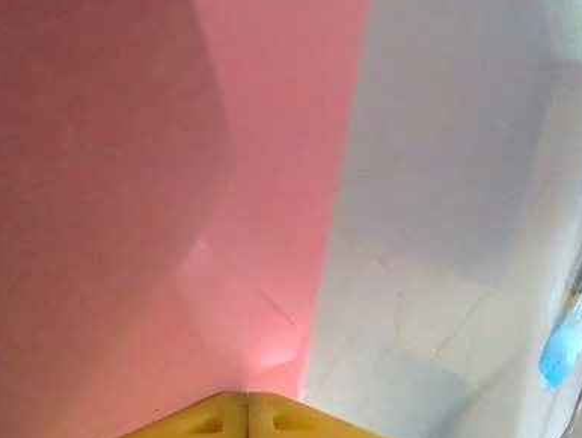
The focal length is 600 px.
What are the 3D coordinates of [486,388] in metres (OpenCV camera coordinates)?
(0.078, 0.068, 0.248)

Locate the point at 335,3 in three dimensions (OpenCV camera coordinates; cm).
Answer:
(0.6, -3.0, 8.3)

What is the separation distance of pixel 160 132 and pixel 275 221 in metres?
0.028

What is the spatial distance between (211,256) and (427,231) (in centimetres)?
7.4

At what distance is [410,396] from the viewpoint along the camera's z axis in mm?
168

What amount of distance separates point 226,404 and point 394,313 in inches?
2.43

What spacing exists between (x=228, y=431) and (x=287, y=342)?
0.026 metres

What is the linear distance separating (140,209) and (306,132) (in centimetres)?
3.1

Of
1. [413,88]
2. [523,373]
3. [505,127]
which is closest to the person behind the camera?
[413,88]

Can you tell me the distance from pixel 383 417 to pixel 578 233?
0.655 ft

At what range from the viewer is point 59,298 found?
0.060 metres

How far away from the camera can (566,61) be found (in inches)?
7.56

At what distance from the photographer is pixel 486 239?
7.10 inches

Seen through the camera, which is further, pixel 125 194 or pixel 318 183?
pixel 318 183

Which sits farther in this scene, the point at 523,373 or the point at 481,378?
the point at 523,373

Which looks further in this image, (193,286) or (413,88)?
(413,88)

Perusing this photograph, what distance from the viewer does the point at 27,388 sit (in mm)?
60

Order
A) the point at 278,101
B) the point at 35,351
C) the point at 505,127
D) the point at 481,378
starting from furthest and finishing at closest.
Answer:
1. the point at 481,378
2. the point at 505,127
3. the point at 278,101
4. the point at 35,351

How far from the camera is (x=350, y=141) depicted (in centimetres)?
9.8

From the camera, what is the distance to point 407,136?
0.115 m

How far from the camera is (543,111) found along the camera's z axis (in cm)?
18.7

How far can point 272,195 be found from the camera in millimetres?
85

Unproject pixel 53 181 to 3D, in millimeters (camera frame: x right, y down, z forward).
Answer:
(-23, -4, 55)
